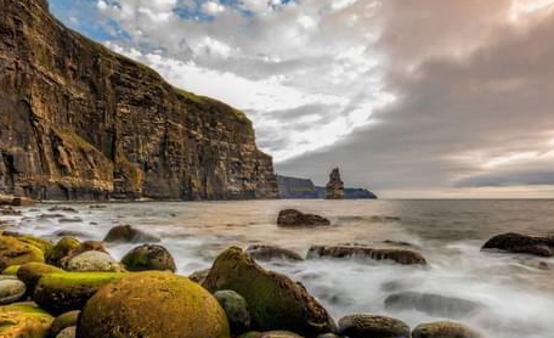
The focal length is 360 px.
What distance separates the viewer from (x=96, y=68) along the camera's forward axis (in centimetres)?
8075

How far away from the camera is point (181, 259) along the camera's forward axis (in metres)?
11.6

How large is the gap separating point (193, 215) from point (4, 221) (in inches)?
550

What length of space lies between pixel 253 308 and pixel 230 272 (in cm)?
71

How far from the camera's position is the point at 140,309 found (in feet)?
11.5

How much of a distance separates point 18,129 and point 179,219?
4031 centimetres

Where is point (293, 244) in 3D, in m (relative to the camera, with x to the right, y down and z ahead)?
(0.76, 3.30, 15.45)

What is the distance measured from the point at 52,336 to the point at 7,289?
164cm

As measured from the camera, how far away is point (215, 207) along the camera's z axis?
54648 millimetres

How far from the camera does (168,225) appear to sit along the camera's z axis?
23156 mm

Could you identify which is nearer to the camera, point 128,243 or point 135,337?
point 135,337

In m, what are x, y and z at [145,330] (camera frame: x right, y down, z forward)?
(-1.19, 1.49, 3.38)

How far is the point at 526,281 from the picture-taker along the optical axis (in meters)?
8.57

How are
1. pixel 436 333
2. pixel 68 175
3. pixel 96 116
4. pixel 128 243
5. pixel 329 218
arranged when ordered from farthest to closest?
pixel 96 116 > pixel 68 175 > pixel 329 218 > pixel 128 243 > pixel 436 333

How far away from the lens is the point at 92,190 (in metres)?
67.7

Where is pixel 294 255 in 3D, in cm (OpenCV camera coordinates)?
(59, 273, 1114)

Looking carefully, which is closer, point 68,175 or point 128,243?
point 128,243

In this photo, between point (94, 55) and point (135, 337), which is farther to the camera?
point (94, 55)

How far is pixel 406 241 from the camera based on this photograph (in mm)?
16733

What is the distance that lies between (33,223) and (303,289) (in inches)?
843

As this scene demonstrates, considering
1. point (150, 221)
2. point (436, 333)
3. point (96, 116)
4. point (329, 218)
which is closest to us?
point (436, 333)

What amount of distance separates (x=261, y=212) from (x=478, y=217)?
2429 cm

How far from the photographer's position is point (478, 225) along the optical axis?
25.3m
